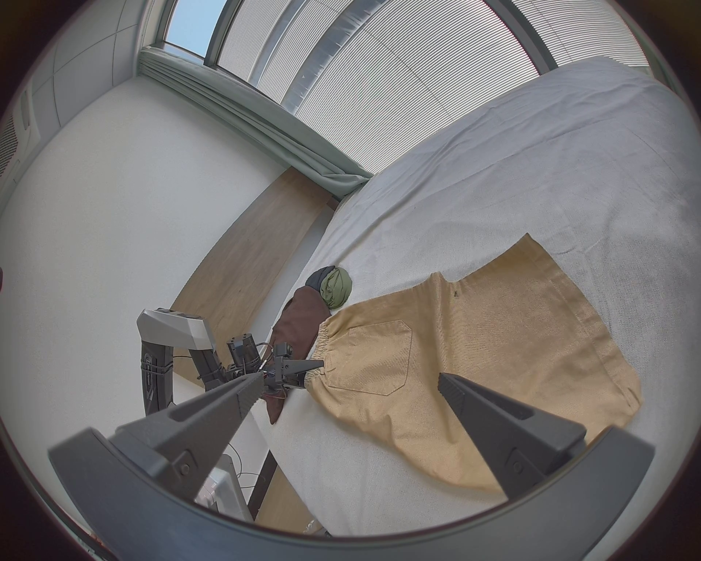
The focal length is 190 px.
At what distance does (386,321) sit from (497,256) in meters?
0.206

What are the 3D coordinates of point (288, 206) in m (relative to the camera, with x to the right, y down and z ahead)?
(-0.405, -0.493, 1.173)

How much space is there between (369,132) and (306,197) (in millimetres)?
610

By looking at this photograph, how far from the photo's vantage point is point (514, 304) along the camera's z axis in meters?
0.184

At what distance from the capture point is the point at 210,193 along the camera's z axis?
0.917 meters

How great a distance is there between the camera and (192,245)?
2.677 ft

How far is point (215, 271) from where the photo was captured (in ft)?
2.771

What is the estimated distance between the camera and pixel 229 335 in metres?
0.812

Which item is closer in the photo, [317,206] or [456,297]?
[456,297]

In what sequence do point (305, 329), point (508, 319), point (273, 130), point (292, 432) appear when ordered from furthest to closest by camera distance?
1. point (273, 130)
2. point (305, 329)
3. point (292, 432)
4. point (508, 319)

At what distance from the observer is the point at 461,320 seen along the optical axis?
0.236m

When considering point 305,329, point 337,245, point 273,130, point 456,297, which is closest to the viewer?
point 456,297

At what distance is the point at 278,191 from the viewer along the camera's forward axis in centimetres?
115.4

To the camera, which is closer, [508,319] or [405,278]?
[508,319]

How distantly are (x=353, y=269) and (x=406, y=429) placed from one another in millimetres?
459

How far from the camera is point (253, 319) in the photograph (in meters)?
0.903

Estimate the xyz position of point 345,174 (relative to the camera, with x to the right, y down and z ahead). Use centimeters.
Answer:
(-2.8, -73.3, 119.6)

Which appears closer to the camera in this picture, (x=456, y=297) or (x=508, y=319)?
(x=508, y=319)

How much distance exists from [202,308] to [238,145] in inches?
45.64

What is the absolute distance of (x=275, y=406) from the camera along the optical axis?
1.498 ft

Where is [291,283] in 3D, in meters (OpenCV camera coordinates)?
(-0.346, 0.016, 1.090)

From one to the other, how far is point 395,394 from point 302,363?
16.3 cm

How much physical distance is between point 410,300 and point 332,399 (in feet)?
0.689
